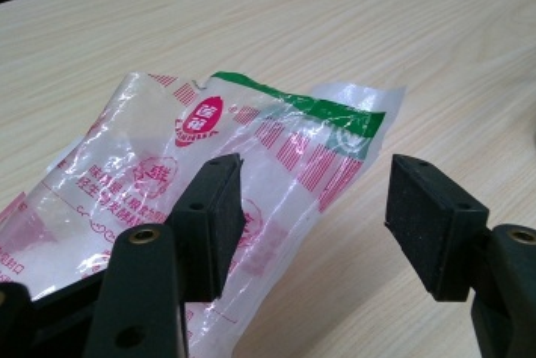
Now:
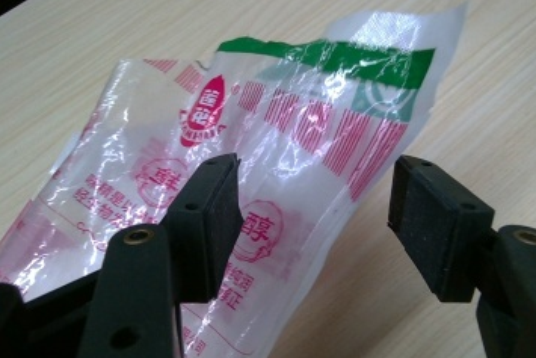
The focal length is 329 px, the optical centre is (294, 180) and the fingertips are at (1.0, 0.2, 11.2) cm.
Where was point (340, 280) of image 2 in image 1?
[301, 281]
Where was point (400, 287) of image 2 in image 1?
[348, 291]
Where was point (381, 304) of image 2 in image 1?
[331, 305]
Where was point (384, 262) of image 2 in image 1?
[338, 267]
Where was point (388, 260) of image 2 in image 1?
[342, 266]
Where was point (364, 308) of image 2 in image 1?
[317, 308]
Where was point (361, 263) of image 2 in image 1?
[320, 268]
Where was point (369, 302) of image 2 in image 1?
[321, 303]
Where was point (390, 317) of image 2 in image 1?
[338, 314]
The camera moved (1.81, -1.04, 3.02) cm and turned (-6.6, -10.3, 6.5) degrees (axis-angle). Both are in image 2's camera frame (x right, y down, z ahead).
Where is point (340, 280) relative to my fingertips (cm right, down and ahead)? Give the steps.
Same point in image 1: (301, 281)
Lens distortion: small
Corrected for the turn = (301, 281) rotated by (6.6, 10.3, -6.5) degrees = (369, 238)
Disparity in y = 238 − 280 = -42 px
Pixels from centre = 238 − 180 = 58 px
Depth = (focal length × move down − pixels from centre × move ahead) / disparity = (329 × (-1.04) − 58 × 3.02) / (-42) = (-342.16 − 175.16) / (-42) = -517.32 / (-42) = 12.3 cm
Right of the camera = (x − centre x) × depth / focal length = (340 − 294) × 12.3 / 329 = 1.7 cm
Down from the camera = (y − centre y) × depth / focal length = (280 − 180) × 12.3 / 329 = 3.7 cm
Offset = (right, down, depth) − fingertips = (1.7, 3.7, 12.3) − (1.0, 0.2, 11.2) = (0.7, 3.5, 1.1) cm
Between the fingers? no
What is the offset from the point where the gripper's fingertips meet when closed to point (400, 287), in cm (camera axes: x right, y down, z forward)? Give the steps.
Same point in image 1: (348, 291)
Lens distortion: small
Corrected for the turn = (348, 291) rotated by (6.6, 10.3, -6.5) degrees = (419, 244)
Disparity in y = 244 − 287 = -43 px
Pixels from centre = 244 − 180 = 64 px
Depth = (focal length × move down − pixels from centre × move ahead) / disparity = (329 × (-1.04) − 64 × 3.02) / (-43) = (-342.16 − 193.28) / (-43) = -535.44 / (-43) = 12.5 cm
Right of the camera = (x − centre x) × depth / focal length = (400 − 294) × 12.5 / 329 = 4.0 cm
Down from the camera = (y − centre y) × depth / focal length = (287 − 180) × 12.5 / 329 = 4.1 cm
Offset = (right, down, depth) − fingertips = (4.0, 4.1, 12.5) − (1.0, 0.2, 11.2) = (3.0, 3.9, 1.3) cm
Between the fingers? no
